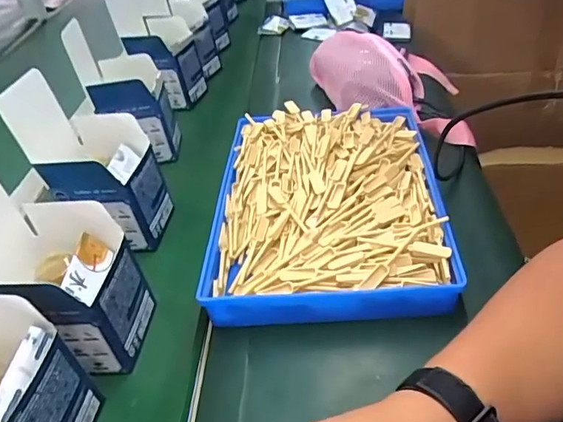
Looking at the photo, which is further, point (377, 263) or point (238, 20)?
point (238, 20)

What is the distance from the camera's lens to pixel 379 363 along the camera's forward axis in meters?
0.393

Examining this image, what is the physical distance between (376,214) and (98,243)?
0.852 feet

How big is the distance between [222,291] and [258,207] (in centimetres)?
11.5

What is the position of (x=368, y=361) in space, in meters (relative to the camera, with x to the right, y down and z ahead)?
(0.074, 0.126, 0.399)

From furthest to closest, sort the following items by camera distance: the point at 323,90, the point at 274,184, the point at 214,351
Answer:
the point at 323,90, the point at 274,184, the point at 214,351

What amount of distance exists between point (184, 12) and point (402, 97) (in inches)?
16.87

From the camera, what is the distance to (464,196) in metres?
0.579

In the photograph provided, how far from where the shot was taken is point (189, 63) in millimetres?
788

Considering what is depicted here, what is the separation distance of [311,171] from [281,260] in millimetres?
116

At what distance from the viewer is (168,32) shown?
0.808 metres

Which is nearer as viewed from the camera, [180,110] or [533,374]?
[533,374]

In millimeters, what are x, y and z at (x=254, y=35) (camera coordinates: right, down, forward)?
(-56, -386, 1075)

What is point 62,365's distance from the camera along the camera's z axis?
35.8 centimetres

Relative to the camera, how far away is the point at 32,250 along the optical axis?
1.448 ft

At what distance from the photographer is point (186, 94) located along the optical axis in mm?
789

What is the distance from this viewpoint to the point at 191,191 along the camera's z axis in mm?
642

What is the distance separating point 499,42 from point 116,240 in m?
0.896

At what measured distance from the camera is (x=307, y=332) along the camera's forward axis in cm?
43.2

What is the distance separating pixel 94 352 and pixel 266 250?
0.175m

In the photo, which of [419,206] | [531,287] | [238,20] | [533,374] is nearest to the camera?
[533,374]

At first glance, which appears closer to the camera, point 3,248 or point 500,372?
point 500,372

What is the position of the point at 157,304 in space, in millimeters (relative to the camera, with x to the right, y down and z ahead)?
(-118, 90, 481)
